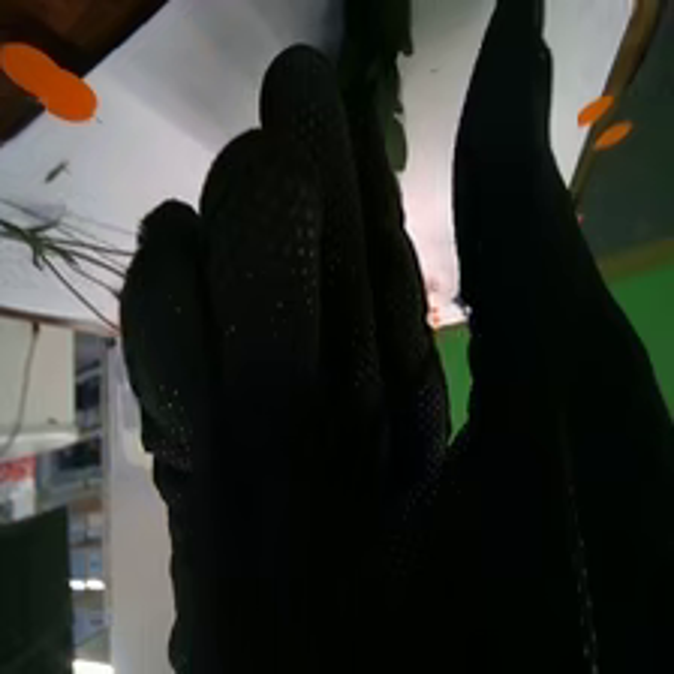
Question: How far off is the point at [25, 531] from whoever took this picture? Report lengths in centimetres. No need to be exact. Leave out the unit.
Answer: 71

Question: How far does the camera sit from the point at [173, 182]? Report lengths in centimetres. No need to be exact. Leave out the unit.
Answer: 13

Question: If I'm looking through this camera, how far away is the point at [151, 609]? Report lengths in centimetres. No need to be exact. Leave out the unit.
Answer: 285

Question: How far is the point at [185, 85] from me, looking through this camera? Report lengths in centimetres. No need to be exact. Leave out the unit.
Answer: 10

